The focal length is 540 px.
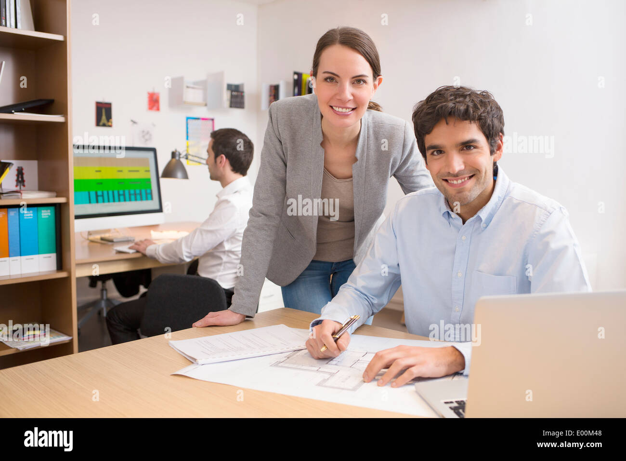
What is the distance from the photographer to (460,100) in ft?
4.35

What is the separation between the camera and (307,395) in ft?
3.10

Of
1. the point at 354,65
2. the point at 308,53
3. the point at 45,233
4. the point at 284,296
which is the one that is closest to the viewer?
the point at 354,65

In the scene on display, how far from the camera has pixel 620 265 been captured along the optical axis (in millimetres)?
3262

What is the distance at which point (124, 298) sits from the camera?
13.9 feet

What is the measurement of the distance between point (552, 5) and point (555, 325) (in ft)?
11.0

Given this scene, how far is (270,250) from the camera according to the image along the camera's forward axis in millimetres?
1598

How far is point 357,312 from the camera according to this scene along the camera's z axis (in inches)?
53.6

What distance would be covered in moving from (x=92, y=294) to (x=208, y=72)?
223 centimetres

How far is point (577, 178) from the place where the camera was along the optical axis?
3375 mm

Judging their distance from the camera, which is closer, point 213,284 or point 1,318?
point 213,284

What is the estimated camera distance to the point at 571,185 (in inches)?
134

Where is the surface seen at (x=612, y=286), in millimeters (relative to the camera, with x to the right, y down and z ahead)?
(1890, 354, 3385)

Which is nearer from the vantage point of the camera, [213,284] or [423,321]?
[423,321]

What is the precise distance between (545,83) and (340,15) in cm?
201

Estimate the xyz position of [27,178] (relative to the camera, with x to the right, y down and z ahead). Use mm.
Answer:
(-1393, -253, 2617)

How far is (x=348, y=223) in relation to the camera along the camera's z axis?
1794 millimetres

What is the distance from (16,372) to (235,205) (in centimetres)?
176

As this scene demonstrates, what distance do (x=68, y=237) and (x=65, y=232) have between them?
40 mm

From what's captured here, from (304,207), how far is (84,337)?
266 cm

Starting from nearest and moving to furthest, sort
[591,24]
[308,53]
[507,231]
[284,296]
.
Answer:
1. [507,231]
2. [284,296]
3. [591,24]
4. [308,53]

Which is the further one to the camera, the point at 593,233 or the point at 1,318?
the point at 593,233

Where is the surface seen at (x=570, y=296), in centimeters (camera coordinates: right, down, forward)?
(34, 9, 70)
